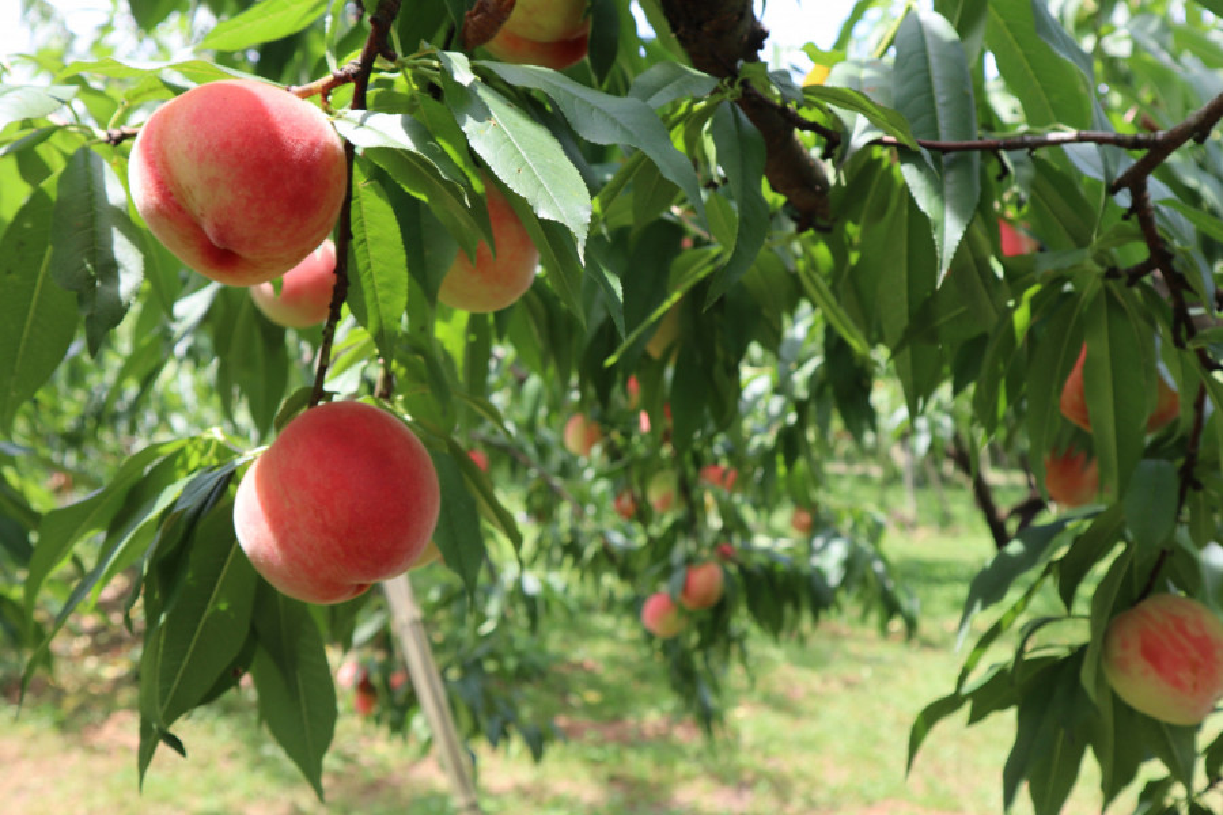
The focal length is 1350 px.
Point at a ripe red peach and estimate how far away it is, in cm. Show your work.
Position in the image: (239, 179)
Opposite edges: (131, 163), (343, 196)
Span in pixels = √((343 − 131)² + (196 − 163)²) = 215 px
Real span ≈ 8.4 cm
Distance from the camera = focal length × real span / span in pixels = 1350 × 8.4 / 215 = 52.7 cm
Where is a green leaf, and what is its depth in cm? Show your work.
Position in the image: (936, 120)
Opposite edges: (923, 11), (945, 272)
Span in pixels = √((945 − 923)² + (272 − 11)²) = 262 px
Real span ≈ 12.3 cm
Distance from the camera = focal length × real span / span in pixels = 1350 × 12.3 / 262 = 63.4 cm
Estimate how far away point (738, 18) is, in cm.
62.8
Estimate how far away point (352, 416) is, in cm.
60.7
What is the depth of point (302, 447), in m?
0.595
